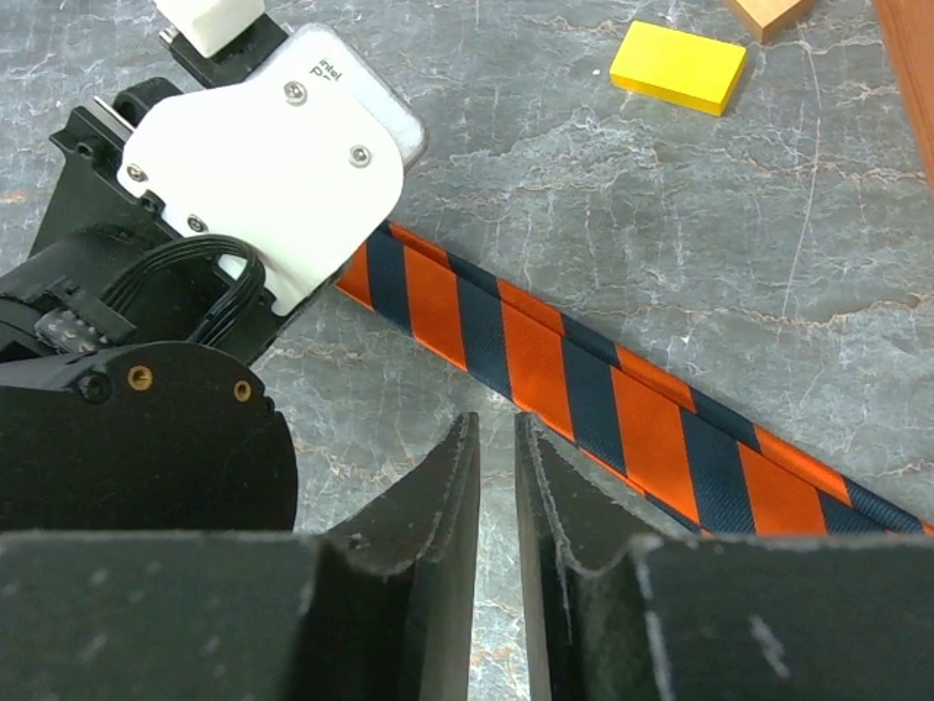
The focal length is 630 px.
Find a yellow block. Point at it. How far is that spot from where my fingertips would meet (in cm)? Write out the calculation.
Where the fingertips would meet: pixel (496, 423), depth ~ 15.0 cm
Yellow block: pixel (676, 66), depth ~ 25.9 cm
Ahead = object depth - fingertip depth = 25.9 - 15.0 = 10.9 cm
Right of the fingertips ~ 7.3 cm
Down from the fingertips ~ -13.5 cm
Straight-line distance = sqrt(ahead**2 + right**2 + down**2) = sqrt(10.9**2 + 7.3**2 + (-13.5)**2) = 18.8 cm
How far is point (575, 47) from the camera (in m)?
0.288
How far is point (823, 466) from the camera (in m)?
0.227
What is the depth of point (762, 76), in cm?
25.9
